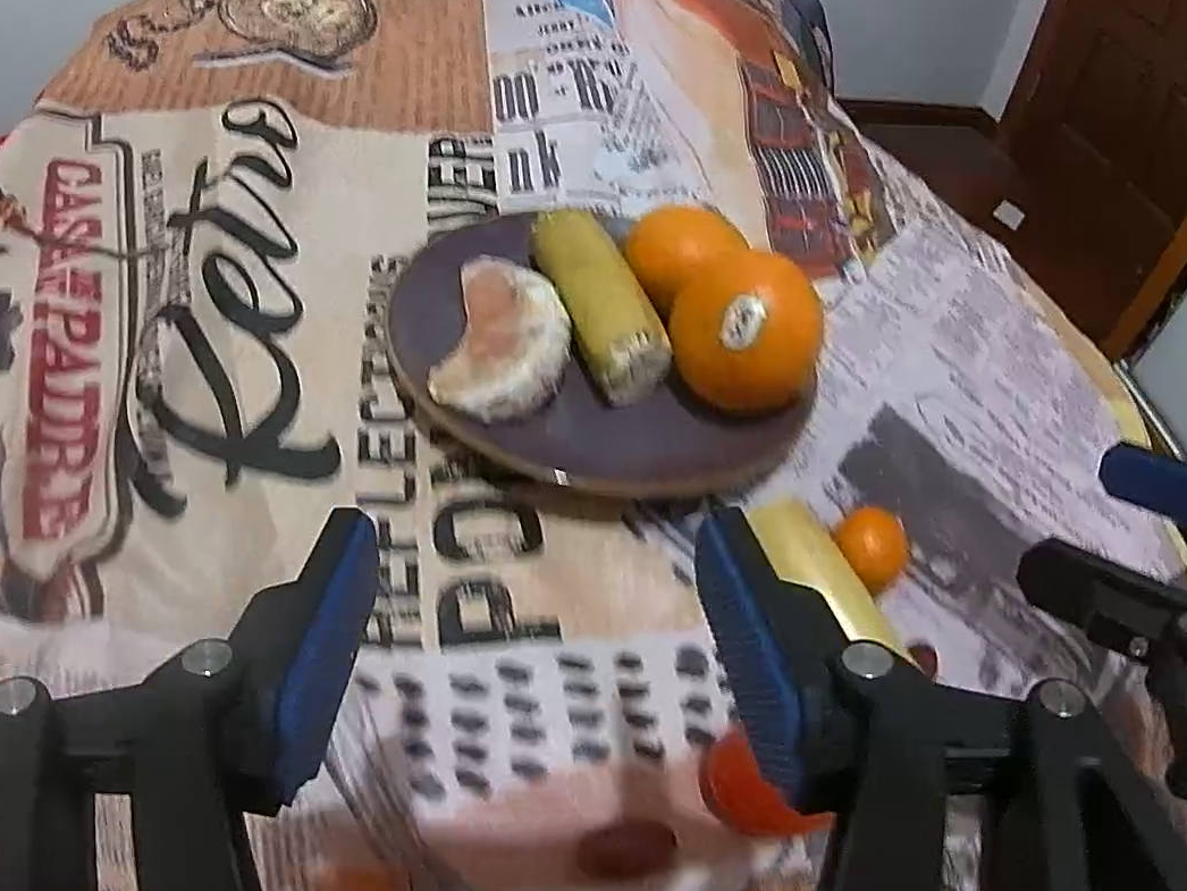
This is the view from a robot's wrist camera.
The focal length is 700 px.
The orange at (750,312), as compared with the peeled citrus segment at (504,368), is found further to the right in the image.
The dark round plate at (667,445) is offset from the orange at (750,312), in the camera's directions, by 3 centimeters to the left, 5 centimeters down and 2 centimeters forward.
